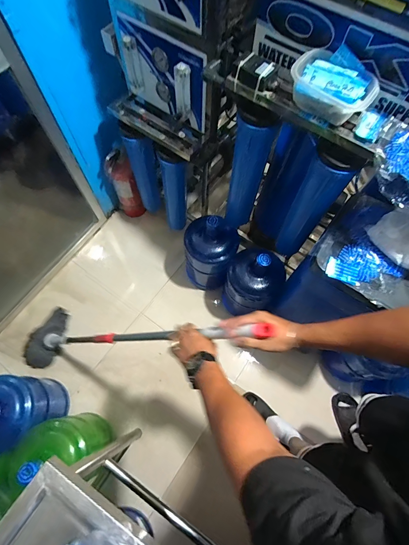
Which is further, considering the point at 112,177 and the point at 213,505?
the point at 112,177

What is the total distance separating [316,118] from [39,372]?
1472mm

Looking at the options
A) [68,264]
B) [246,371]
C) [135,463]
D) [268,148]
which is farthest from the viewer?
[68,264]

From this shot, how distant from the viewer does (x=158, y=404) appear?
1304mm

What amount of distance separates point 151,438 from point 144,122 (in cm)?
129.5

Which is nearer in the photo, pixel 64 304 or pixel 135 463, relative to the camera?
pixel 135 463

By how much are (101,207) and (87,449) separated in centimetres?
113.9

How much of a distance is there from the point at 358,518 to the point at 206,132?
1.084m

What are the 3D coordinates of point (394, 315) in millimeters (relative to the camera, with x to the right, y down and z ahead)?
(294, 67, 440)

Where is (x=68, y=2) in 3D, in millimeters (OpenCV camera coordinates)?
(-429, -850, 901)

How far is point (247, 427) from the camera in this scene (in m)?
0.404

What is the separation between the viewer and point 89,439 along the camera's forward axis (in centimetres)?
101.3

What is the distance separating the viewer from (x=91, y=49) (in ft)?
3.319

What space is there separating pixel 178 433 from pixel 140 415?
188 mm

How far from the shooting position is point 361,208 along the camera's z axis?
0.818 m

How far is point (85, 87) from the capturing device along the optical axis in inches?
44.07

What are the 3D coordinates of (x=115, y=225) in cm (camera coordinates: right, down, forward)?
(-53.4, -28.3, 171.9)

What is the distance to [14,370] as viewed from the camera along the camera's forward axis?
4.341 feet

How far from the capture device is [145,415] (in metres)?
1.288

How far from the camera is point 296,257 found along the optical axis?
1570mm

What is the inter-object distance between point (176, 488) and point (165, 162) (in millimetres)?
1188

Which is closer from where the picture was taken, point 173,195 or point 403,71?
point 403,71

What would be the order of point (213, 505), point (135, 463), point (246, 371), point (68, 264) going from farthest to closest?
point (68, 264)
point (246, 371)
point (135, 463)
point (213, 505)
